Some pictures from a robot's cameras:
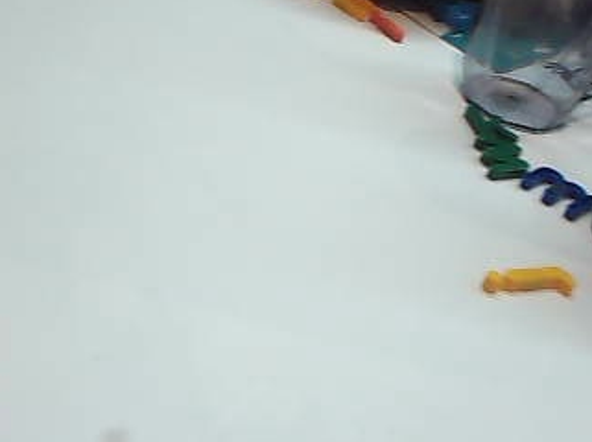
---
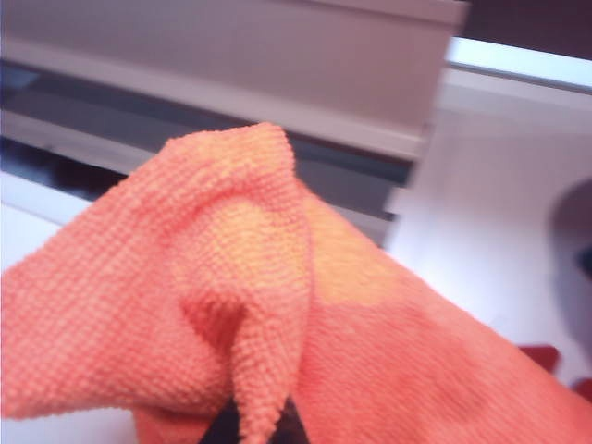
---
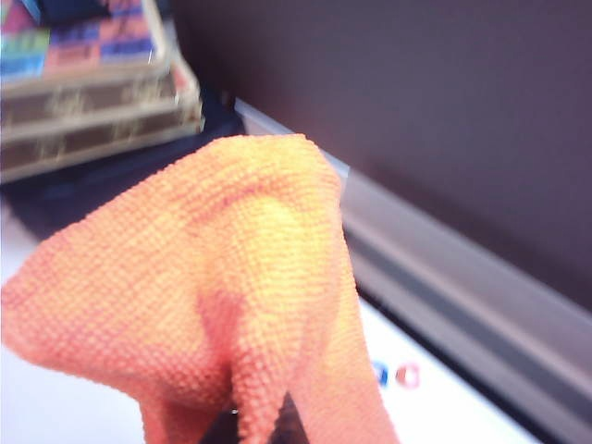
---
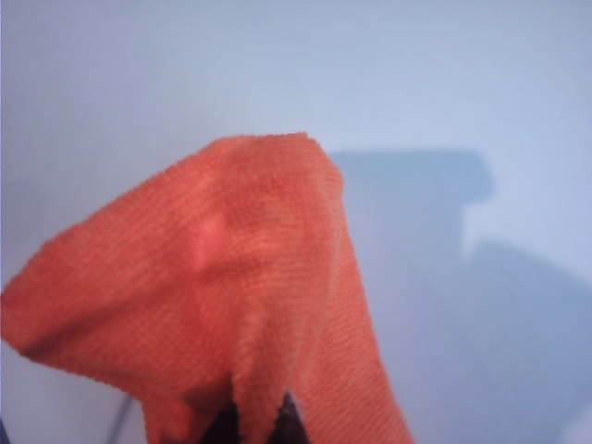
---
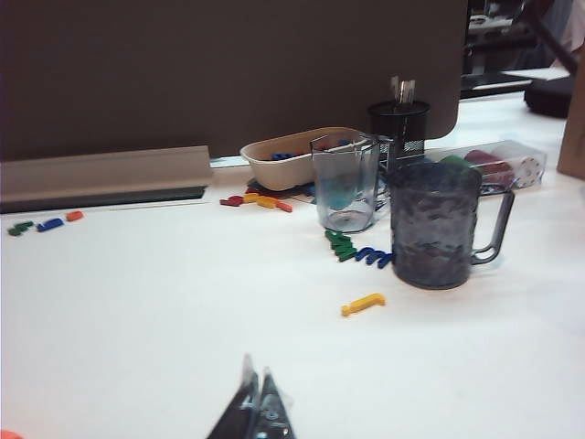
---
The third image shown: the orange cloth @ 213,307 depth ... 0.094m
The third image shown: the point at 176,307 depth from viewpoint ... 0.093m
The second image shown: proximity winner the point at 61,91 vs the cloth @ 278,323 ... the cloth @ 278,323
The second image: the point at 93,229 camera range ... 0.091m
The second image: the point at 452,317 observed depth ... 0.124m
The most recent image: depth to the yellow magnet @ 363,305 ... 0.364m
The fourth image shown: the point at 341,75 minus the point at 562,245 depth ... 0.029m
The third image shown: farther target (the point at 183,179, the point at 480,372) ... the point at 480,372
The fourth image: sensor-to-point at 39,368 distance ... 0.226m
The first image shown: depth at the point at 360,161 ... 0.402m
